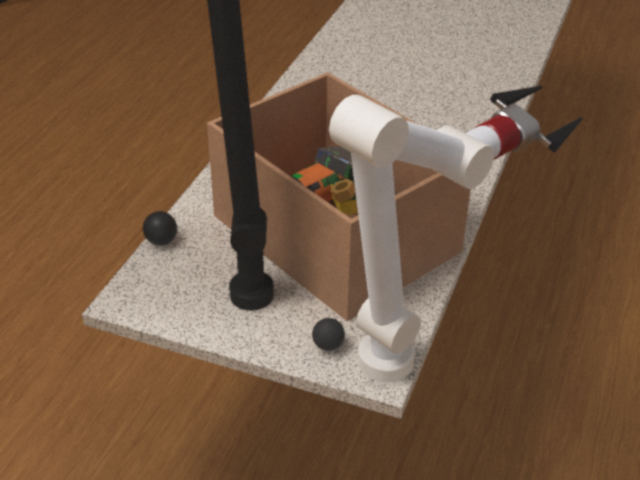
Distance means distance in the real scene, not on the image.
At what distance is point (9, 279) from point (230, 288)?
4.038ft

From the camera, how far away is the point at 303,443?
226.7cm

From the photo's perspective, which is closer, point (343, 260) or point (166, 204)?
point (343, 260)

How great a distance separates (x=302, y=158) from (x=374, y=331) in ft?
1.914

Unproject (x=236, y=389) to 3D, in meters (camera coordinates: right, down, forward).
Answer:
(-0.209, 0.374, 2.397)

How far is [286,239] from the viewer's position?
1740 mm

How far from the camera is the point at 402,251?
1.703m

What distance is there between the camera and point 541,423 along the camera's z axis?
7.618 ft

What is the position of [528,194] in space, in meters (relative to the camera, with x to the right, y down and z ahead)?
(0.665, -0.145, 3.051)

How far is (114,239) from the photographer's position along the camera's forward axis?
285.3 cm

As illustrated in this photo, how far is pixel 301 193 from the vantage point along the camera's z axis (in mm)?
1634

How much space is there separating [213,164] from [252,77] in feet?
6.028

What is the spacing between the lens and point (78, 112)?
11.177 ft

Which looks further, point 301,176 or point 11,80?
point 11,80

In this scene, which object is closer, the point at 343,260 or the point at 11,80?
the point at 343,260

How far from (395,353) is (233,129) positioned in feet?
1.444

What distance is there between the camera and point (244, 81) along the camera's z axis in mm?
1446
